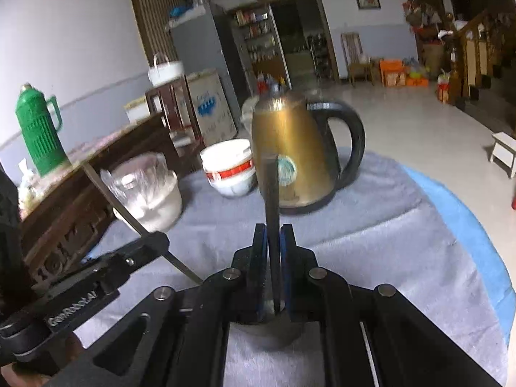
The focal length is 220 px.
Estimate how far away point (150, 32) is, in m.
2.015
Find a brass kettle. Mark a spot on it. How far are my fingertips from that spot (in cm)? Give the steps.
Where the fingertips would meet: pixel (272, 232), depth ~ 12.9 cm
Brass kettle: pixel (289, 125), depth ~ 34.6 cm
Ahead = object depth - fingertip depth = 34.6 - 12.9 = 21.7 cm
Right of the fingertips ~ 3.0 cm
Down from the fingertips ~ -10.8 cm
Total distance = sqrt(ahead**2 + right**2 + down**2) = sqrt(21.7**2 + 3.0**2 + (-10.8)**2) = 24.4 cm
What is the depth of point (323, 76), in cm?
440.0
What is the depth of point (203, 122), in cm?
194.4
